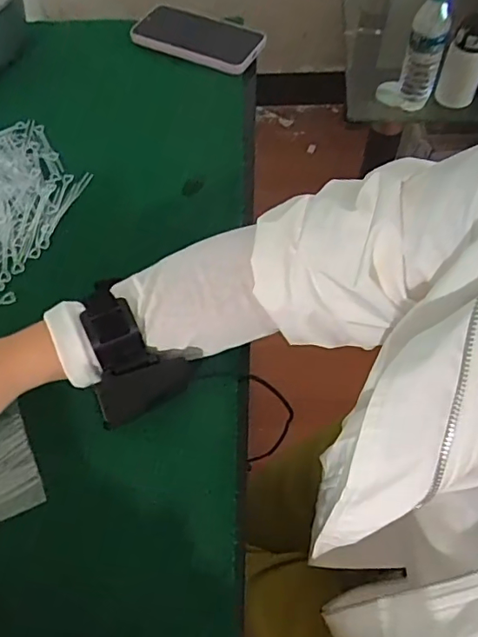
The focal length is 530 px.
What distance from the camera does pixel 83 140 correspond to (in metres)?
0.754

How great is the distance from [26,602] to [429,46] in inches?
39.95

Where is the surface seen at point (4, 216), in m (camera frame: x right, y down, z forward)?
(-0.225, -0.097, 0.513)

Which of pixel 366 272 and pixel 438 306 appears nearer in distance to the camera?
pixel 438 306

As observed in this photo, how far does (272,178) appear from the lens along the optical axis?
1496 millimetres

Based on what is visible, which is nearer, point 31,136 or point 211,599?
point 211,599

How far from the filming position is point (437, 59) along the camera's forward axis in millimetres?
974

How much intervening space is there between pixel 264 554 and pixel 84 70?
0.615 m

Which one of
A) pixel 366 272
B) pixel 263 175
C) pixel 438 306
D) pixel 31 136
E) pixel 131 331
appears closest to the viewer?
pixel 438 306

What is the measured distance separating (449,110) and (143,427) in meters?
0.930

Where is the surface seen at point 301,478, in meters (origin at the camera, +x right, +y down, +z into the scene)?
(0.067, 0.172, 0.569)

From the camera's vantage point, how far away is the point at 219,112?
2.284 feet

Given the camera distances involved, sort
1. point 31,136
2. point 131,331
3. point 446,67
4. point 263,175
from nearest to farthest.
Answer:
point 131,331 < point 31,136 < point 446,67 < point 263,175

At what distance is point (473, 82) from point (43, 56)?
0.760 meters

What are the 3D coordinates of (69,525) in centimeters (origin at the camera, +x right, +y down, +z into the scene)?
(-12.1, 14.8, 37.9)

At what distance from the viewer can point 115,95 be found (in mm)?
699

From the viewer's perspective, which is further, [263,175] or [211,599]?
[263,175]

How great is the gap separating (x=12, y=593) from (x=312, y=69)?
1.595 m

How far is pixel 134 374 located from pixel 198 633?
176mm

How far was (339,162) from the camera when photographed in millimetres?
1533

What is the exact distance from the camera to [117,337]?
1.242ft

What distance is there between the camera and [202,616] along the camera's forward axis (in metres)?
0.345

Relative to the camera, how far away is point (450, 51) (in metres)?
0.964
